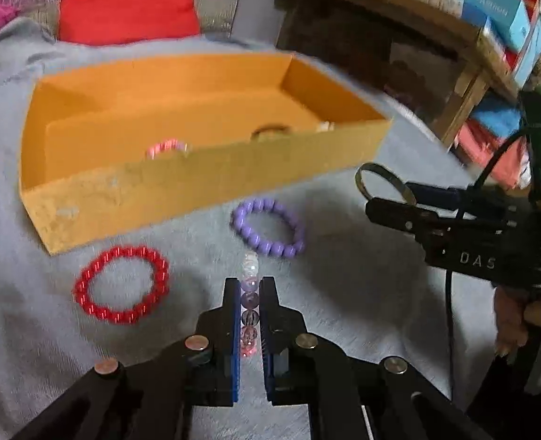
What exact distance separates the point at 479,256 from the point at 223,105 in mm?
330

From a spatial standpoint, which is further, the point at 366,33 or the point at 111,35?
the point at 366,33

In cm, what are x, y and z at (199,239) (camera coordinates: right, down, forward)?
(-5.3, 1.5, 20.9)

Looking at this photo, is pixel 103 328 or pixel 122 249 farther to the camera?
pixel 122 249

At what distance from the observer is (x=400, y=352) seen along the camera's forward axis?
0.18 metres

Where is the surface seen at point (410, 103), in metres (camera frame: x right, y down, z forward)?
(0.452, -0.359, 0.787)

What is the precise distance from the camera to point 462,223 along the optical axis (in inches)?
5.52

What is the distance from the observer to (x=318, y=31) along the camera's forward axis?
0.98 m

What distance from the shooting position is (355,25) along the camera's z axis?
2.778 feet

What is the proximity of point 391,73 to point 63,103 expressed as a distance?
0.91 metres

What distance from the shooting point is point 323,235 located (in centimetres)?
24.4

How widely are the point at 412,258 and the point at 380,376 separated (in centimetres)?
21.8

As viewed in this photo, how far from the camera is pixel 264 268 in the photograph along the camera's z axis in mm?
206

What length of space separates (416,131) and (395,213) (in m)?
0.40

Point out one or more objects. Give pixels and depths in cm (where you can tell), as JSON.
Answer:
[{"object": "red beaded bracelet", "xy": [123, 284]}, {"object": "orange cardboard box", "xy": [208, 180], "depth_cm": 20.8}]

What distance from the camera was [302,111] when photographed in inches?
15.43

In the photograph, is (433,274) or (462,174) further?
(462,174)

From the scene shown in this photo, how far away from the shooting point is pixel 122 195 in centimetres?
16.9
